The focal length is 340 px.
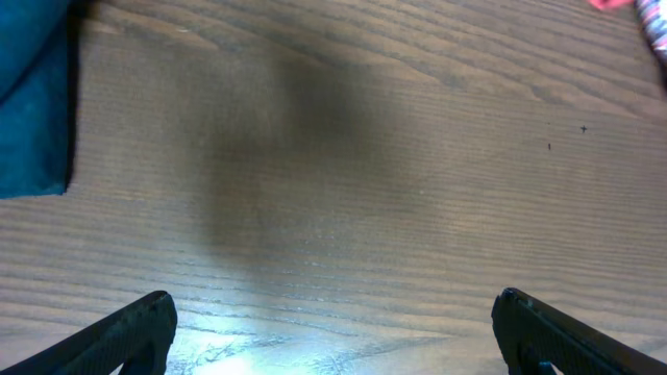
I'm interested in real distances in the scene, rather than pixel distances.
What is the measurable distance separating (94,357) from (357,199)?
0.585ft

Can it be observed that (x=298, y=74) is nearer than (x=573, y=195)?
Yes

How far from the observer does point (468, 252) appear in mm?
241

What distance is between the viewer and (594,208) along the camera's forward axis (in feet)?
0.876

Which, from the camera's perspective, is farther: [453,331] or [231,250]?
[453,331]

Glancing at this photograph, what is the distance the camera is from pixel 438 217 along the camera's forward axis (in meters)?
0.240

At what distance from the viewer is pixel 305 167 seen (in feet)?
0.740

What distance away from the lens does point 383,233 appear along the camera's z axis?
0.231 metres

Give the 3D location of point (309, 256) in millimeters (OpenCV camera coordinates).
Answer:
(-18, 44, 219)

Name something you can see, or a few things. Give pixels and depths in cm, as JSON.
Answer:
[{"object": "navy cloth", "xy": [31, 104], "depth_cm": 17.0}]

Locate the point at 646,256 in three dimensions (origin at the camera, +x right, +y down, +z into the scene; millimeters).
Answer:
(251, 55, 271)

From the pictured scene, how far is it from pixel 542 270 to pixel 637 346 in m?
0.099

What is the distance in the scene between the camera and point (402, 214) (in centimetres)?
23.5

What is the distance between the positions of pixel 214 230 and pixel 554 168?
25.7 centimetres

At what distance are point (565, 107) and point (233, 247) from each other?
10.94 inches

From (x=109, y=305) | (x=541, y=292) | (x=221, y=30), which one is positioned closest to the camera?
(x=109, y=305)

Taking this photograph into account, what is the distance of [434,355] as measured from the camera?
0.745ft

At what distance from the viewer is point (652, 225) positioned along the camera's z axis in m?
0.276
